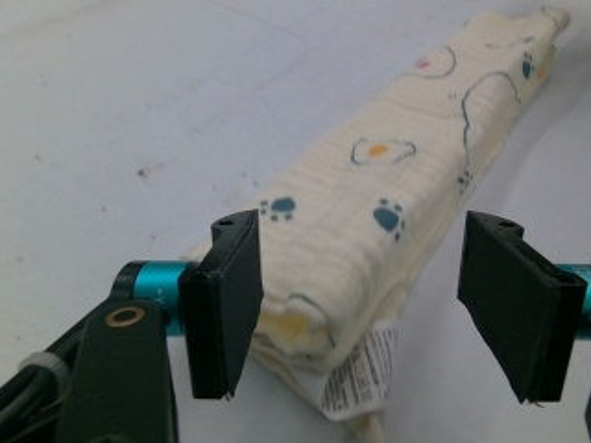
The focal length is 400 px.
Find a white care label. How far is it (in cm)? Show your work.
Pixel: (348, 392)
Endpoints: (349, 355), (379, 408)
Span in pixels = √((379 − 349)² + (408 − 355)²) = 61 px
Actual span ≈ 1.9 cm
Depth = focal length × actual span / span in pixels = 400 × 1.9 / 61 = 12.5 cm
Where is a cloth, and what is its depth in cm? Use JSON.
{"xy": [362, 203], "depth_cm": 15.9}
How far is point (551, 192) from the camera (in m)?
0.213
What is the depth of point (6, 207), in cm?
18.9
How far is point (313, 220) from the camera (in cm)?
15.2
